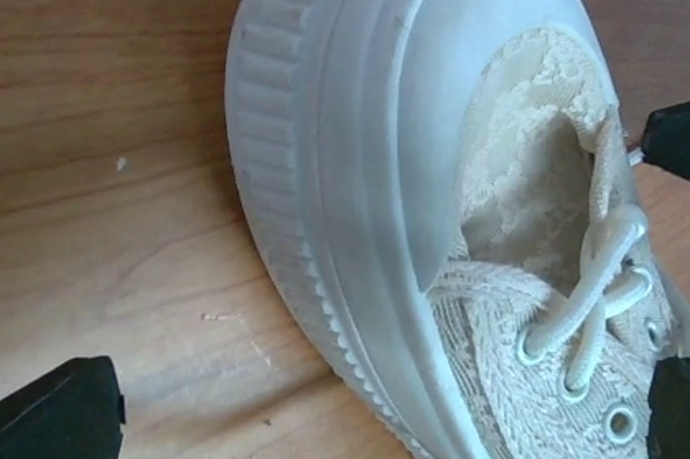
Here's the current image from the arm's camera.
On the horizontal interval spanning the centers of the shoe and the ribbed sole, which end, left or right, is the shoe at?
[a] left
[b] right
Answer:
b
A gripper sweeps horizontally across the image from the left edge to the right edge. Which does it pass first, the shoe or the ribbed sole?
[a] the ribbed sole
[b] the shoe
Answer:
a
